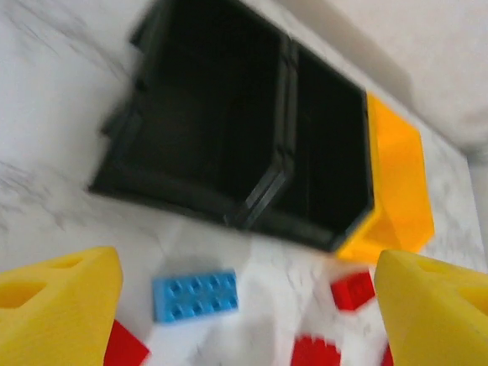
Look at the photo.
Please estimate the real-world length of the blue brick, taking its longest visible dimension. No need to be exact. -> about 6 cm
camera to the blue brick distance pls
No need to be exact. -> about 24 cm
Tell me how wide the blue brick is. No need to be exact. -> about 3 cm
The yellow bin near [400, 223] — depth? No need to be exact. -> about 41 cm
